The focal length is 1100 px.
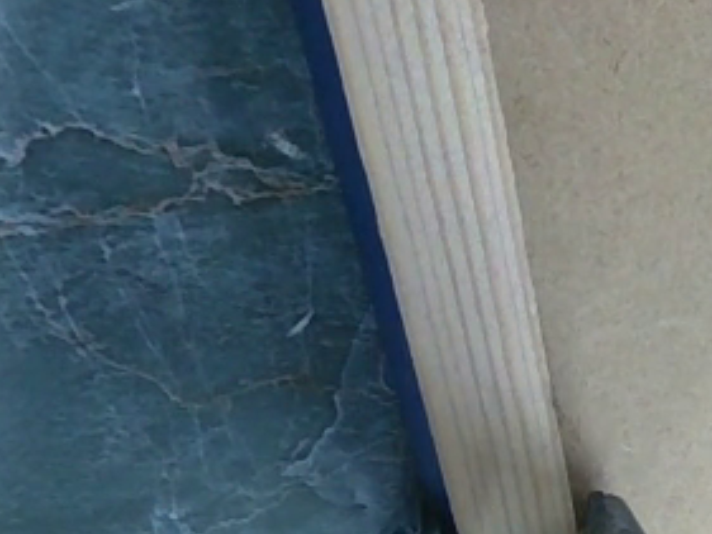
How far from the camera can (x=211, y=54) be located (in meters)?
0.120

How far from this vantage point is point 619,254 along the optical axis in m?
0.135

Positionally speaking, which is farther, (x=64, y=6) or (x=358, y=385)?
(x=358, y=385)

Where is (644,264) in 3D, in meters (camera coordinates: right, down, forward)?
(0.037, 0.000, 0.136)

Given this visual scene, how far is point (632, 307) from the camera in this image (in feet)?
0.452

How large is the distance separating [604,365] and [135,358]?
58 mm

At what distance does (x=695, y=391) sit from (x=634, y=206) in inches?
1.17

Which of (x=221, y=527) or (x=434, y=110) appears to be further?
(x=221, y=527)

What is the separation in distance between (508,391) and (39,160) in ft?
0.187

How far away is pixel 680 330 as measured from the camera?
0.461ft

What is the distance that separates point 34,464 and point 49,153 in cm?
3.7

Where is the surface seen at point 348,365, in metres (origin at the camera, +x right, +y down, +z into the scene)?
(-0.001, 0.012, 0.137)

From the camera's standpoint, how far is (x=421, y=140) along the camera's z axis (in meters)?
0.118

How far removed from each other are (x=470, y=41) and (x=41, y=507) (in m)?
0.073

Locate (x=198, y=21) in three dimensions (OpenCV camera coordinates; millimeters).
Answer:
(-15, -25, 119)

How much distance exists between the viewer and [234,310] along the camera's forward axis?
13.1 cm

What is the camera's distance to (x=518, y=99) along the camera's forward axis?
4.91 inches

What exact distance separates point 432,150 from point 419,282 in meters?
0.015

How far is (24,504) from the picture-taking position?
0.133 metres

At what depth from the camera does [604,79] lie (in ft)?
0.415

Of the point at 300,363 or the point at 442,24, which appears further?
the point at 300,363
